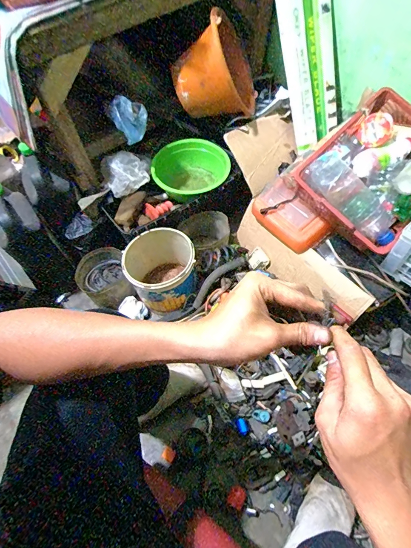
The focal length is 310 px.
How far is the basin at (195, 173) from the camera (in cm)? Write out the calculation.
Opposite edges: (150, 169), (231, 169)
Actual span ≈ 24.8 cm
Span in the image = 231 - 150 = 81 px
Distance = focal length · actual span / span in the image = 310 · 24.8 / 81 = 94.9 cm
